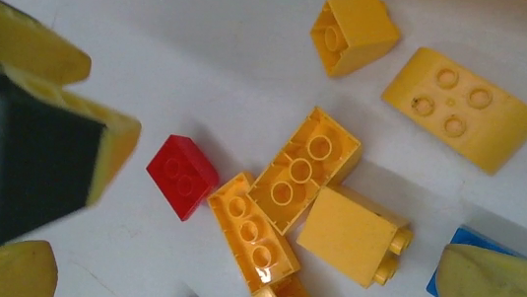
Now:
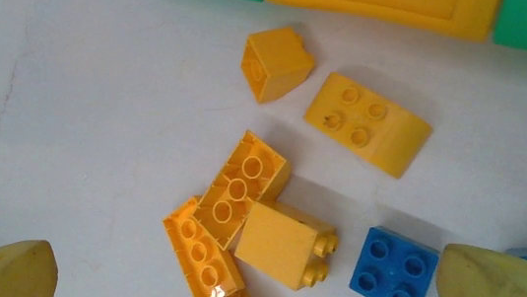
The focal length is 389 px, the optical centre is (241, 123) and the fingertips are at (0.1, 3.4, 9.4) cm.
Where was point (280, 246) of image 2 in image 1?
[352, 238]
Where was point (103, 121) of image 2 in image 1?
[147, 83]
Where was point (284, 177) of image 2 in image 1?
[354, 161]
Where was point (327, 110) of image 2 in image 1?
[416, 91]
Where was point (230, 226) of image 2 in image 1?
[290, 209]
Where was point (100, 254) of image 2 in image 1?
[140, 221]
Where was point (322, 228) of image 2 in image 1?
[399, 222]
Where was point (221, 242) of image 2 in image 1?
[279, 225]
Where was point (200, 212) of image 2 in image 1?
[256, 191]
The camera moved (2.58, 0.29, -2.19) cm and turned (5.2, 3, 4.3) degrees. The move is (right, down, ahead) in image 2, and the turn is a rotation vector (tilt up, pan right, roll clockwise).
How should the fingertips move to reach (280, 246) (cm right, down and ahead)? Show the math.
Match in image 1: (352, 238)
Lens distortion: small
With the camera's turn undone = (352, 238) rotated by (-5.2, -3, -4.3) degrees = (343, 267)
Parallax in x = 343 - 280 = 63 px
Pixels from centre = 343 - 241 = 102 px
Depth = (focal length * move right - pixels from centre * move ahead) / parallax = (389 * 2.58 - 102 * (-2.19)) / 63 = (1003.62 - (-223.38)) / 63 = 1227 / 63 = 19.5 cm
Right of the camera = (x - centre x) * depth / focal length = (280 - 241) * 19.5 / 389 = 2.0 cm
Down from the camera = (y - centre y) * depth / focal length = (246 - 123) * 19.5 / 389 = 6.2 cm
Offset = (right, down, depth) - fingertips = (2.0, 6.2, 19.5) - (0.1, 3.4, 9.4) = (1.9, 2.8, 10.1) cm
Would closing now pinch that exact spot? no
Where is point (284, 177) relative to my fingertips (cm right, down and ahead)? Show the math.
Match in image 1: (354, 161)
Lens distortion: small
With the camera's turn undone = (354, 161) rotated by (-5.2, -3, -4.3) degrees = (337, 188)
Parallax in x = 337 - 284 = 53 px
Pixels from centre = 337 - 241 = 96 px
Depth = (focal length * move right - pixels from centre * move ahead) / parallax = (389 * 2.58 - 96 * (-2.19)) / 53 = (1003.62 - (-210.24)) / 53 = 1213.86 / 53 = 22.9 cm
Right of the camera = (x - centre x) * depth / focal length = (284 - 241) * 22.9 / 389 = 2.5 cm
Down from the camera = (y - centre y) * depth / focal length = (177 - 123) * 22.9 / 389 = 3.2 cm
Offset = (right, down, depth) - fingertips = (2.5, 3.2, 22.9) - (0.1, 3.4, 9.4) = (2.4, -0.2, 13.5) cm
Would closing now pinch that exact spot? no
